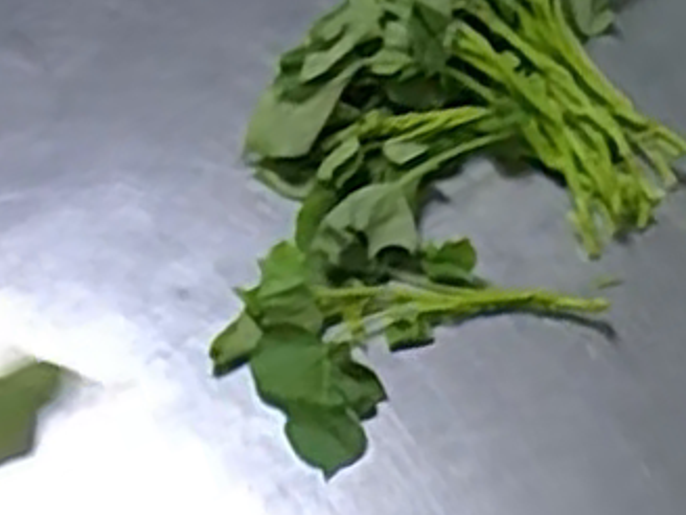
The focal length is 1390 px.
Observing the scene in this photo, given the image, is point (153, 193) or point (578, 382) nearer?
point (578, 382)

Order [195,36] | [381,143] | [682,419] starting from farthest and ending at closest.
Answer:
[195,36]
[381,143]
[682,419]

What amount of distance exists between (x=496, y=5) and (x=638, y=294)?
0.590 feet

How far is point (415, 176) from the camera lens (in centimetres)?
74.9

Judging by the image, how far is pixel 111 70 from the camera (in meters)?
0.82

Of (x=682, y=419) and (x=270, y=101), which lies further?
(x=270, y=101)

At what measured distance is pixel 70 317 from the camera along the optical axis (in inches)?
28.59

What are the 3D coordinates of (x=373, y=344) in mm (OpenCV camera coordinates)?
(16, 44, 706)

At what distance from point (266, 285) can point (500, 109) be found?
161 millimetres

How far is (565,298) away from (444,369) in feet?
0.24

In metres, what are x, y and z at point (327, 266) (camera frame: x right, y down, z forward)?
(-0.008, 0.005, 0.726)

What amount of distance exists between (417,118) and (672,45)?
0.18 meters

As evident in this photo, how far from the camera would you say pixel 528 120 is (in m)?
0.76

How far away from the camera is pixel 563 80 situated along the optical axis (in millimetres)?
771

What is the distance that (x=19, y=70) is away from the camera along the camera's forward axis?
0.81 meters

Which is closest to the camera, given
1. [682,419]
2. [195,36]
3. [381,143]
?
[682,419]

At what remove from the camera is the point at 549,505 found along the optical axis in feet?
2.16

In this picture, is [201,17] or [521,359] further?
[201,17]

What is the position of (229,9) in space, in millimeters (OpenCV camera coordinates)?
(-66, -145, 832)

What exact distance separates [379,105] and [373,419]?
0.17 meters

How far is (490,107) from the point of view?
2.461ft

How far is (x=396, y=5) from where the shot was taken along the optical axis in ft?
2.46

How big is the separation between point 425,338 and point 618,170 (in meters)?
0.14
